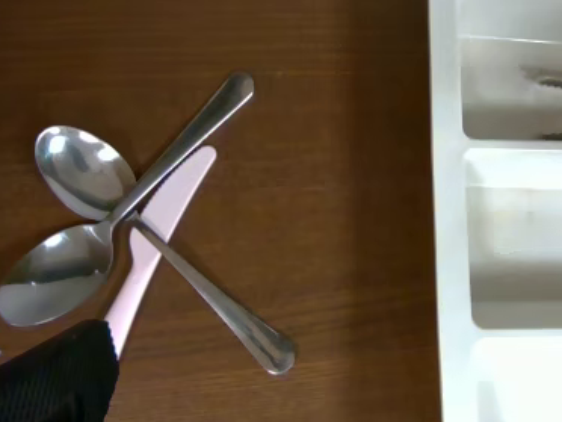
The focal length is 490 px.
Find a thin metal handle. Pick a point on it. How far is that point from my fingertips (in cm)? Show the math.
Where the fingertips would meet: pixel (345, 344), depth: about 9.5 cm
Thin metal handle: pixel (266, 344), depth: about 28.4 cm
Ahead = object depth - fingertip depth = 28.4 - 9.5 = 18.9 cm
Right of the fingertips: about -4.8 cm
Down from the fingertips: about 6.6 cm
Straight-line distance = sqrt(ahead^2 + right^2 + down^2) = sqrt(18.9^2 + (-4.8)^2 + 6.6^2) = 20.6 cm
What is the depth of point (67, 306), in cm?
26.2
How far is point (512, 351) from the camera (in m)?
0.30
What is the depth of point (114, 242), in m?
0.28
